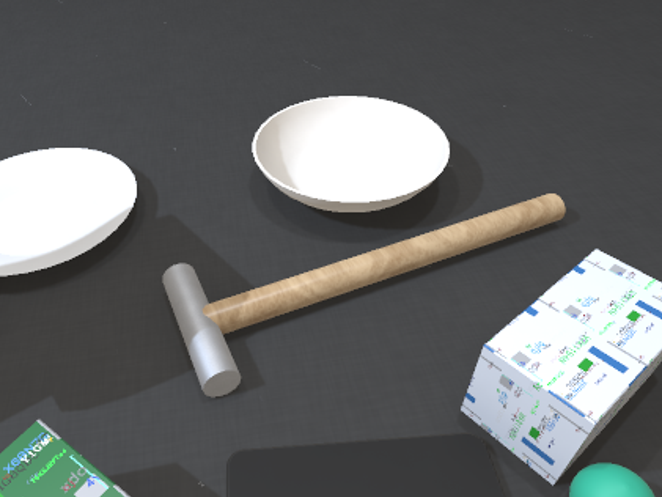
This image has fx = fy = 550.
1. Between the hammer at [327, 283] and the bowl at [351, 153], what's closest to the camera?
hammer
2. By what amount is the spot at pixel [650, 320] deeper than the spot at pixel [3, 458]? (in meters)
0.090
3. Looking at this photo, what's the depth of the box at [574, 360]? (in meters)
0.320
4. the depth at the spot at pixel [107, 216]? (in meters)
0.488
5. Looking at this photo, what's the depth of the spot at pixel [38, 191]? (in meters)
0.524
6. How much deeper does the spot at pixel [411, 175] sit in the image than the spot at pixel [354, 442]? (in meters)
0.203
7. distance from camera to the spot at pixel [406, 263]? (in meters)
0.445
